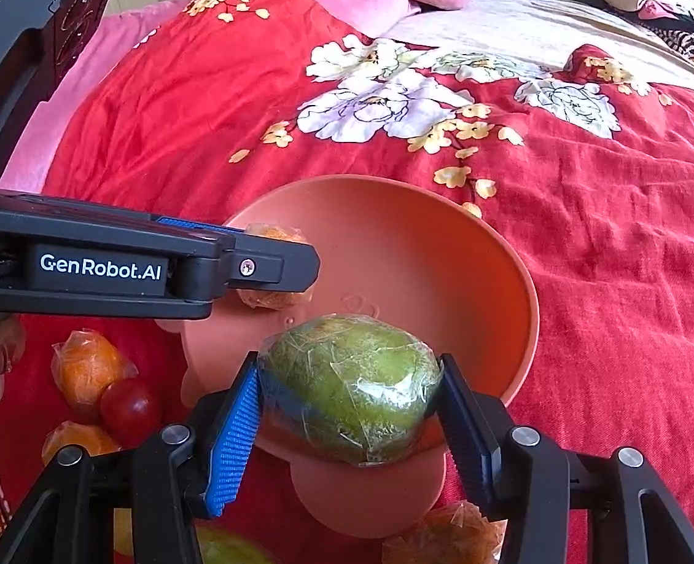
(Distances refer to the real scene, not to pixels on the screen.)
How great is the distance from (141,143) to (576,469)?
392mm

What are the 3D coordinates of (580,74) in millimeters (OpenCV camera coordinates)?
(266, -234, 321)

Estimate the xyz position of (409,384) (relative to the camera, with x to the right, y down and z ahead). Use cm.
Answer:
(1.6, 2.7, 9.4)

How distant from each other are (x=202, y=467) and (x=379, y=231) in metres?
0.146

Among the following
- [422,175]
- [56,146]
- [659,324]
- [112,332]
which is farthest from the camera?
[56,146]

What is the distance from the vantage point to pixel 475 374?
0.131 meters

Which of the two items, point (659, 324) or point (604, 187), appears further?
point (604, 187)

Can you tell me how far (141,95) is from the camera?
294mm

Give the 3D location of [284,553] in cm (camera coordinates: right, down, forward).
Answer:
(-2.2, 9.7, 10.7)

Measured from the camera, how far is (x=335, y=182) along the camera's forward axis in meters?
0.200

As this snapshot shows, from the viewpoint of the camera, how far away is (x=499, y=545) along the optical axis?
0.076m

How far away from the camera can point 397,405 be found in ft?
0.300

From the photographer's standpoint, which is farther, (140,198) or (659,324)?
(140,198)

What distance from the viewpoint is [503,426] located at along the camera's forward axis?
81 millimetres

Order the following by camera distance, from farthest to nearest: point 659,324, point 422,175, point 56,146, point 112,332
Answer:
point 56,146 > point 422,175 > point 112,332 > point 659,324

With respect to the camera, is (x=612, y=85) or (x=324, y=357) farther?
(x=612, y=85)

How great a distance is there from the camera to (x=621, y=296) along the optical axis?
0.461ft

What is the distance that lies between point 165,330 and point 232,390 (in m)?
0.102

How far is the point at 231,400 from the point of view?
0.091m

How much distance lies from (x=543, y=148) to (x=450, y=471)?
0.214 metres

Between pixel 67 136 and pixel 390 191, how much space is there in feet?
1.050

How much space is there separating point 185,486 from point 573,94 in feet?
1.297

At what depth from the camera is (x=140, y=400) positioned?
14.0cm
